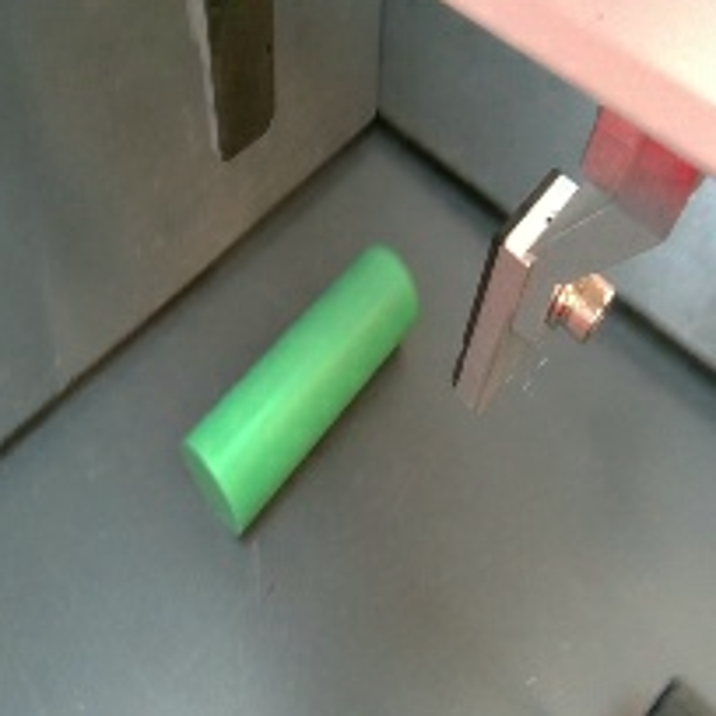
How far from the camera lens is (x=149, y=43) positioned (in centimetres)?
22.4

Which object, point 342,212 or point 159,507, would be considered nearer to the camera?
point 159,507

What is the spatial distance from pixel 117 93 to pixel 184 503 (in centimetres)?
12.9

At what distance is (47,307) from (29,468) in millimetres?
48

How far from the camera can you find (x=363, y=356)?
213mm

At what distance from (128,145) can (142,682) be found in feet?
0.512

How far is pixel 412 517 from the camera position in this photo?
8.30 inches

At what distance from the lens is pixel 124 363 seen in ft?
0.749

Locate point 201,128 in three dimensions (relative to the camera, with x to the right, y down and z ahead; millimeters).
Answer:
(-70, -78, 241)

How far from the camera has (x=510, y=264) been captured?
113 millimetres

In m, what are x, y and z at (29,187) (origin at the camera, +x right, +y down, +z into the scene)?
(-0.126, -0.049, 0.199)

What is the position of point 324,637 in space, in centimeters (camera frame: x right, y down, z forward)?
(-1.2, 7.2, 18.8)

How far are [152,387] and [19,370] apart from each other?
0.051 meters

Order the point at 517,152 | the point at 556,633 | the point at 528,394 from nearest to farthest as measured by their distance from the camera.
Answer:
the point at 556,633, the point at 528,394, the point at 517,152

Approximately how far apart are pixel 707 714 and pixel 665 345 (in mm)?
136

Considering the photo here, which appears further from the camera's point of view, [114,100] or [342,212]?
[342,212]

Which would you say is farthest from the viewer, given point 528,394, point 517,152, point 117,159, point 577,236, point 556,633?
point 517,152

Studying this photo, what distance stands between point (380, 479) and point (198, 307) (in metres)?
0.101

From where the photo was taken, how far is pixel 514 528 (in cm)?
21.3

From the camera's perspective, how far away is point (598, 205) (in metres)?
0.101

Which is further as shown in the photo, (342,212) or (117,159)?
(342,212)

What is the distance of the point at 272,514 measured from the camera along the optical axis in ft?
0.674

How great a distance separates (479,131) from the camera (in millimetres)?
283
